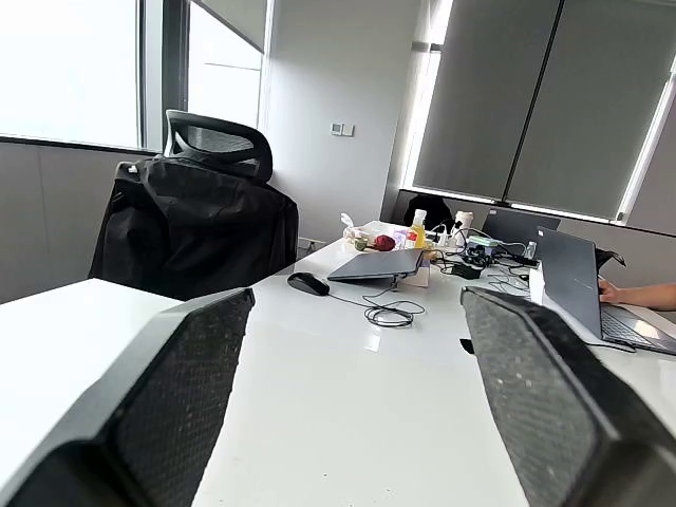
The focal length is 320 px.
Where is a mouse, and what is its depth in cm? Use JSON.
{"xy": [306, 282], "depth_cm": 74.3}
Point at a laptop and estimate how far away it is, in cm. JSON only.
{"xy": [618, 322], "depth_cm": 87.2}
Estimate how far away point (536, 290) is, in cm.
71.0
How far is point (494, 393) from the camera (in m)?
0.08
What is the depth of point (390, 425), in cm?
38.3
